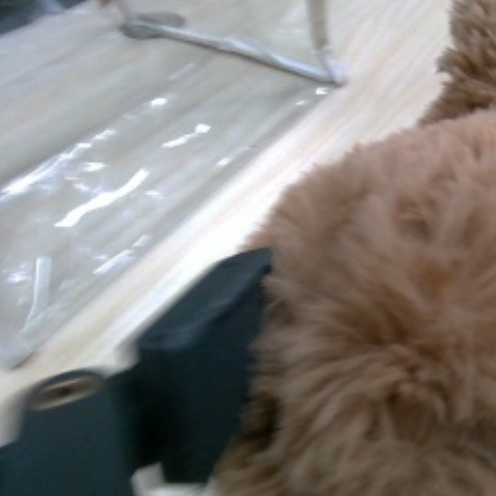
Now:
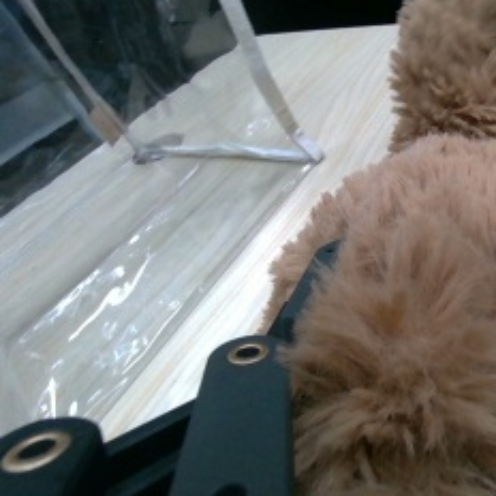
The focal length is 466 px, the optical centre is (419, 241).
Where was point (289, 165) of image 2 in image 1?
[307, 81]
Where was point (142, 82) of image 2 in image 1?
out of view
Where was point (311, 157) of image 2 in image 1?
[333, 78]
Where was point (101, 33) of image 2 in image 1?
out of view
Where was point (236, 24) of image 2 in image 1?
out of view
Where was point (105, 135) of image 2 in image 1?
out of view
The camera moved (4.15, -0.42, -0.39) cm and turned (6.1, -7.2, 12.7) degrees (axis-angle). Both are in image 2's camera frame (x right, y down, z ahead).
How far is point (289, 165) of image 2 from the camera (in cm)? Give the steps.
Match in image 1: (307, 81)
Lens distortion: small
Corrected for the turn = (307, 81) rotated by (-6.1, 7.2, -12.7) degrees = (344, 158)
Parallax in x = 344 - 289 = 55 px
Pixels from centre = 344 - 419 = -75 px
Depth = (focal length * move right - pixels from centre * move ahead) / parallax = (466 * 4.15 - (-75) * (-0.39)) / 55 = (1933.9 - 29.25) / 55 = 1904.65 / 55 = 34.6 cm
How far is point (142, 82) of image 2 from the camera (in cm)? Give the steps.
Match in image 1: out of view, so can't triangulate
Estimated depth: about 32.8 cm
